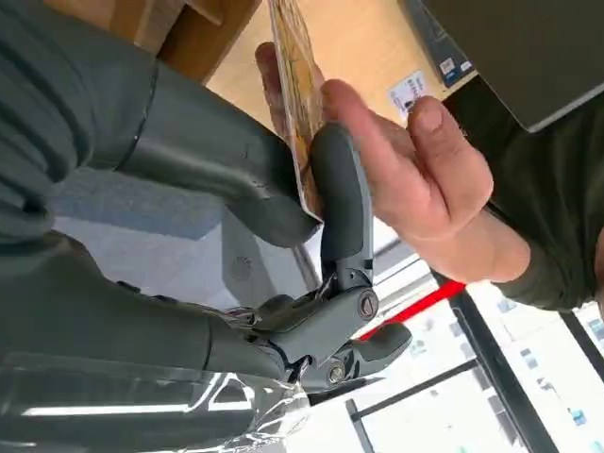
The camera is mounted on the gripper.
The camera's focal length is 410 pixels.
Roughly how far is the spot at (250,243) from the spot at (214,57) in the actual scene? I need it in cm. Roughly is fine. Digits only.
Answer: 116
Roughly how far is the spot at (539,115) from the spot at (496,306) in the actual scene? I need it in cm. Roughly is fine. Digits only.
Answer: 300
How far back from the spot at (539,115) is the spot at (214,57) along the optical axis? I need it in cm. Roughly is fine. Digits only.
Answer: 5
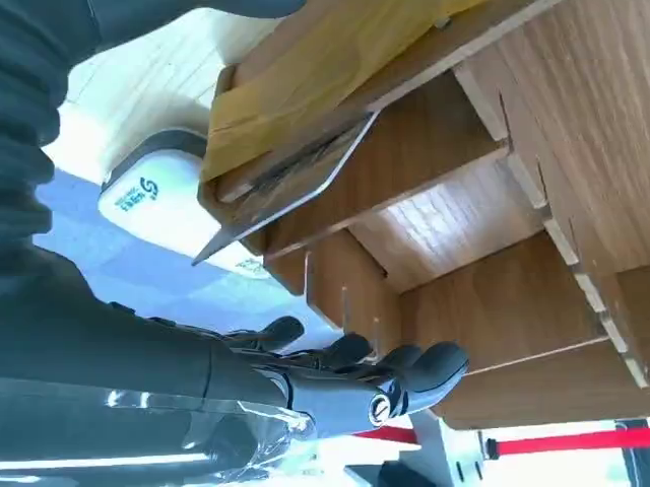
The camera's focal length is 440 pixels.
Roughly how far is the spot at (548,209) from the spot at (309,279) in the actual scene? I need it in cm. Roughly is fine. Digits only.
Answer: 9
Roughly how far is the spot at (568,174) from the spot at (297,265) in the actual scene? I need it in cm. Roughly is fine. Digits only.
Answer: 11
How far back from the spot at (548,209) is the spot at (609,348) along the optical axis? I need it in cm. Roughly is fine. Digits only.
Answer: 5
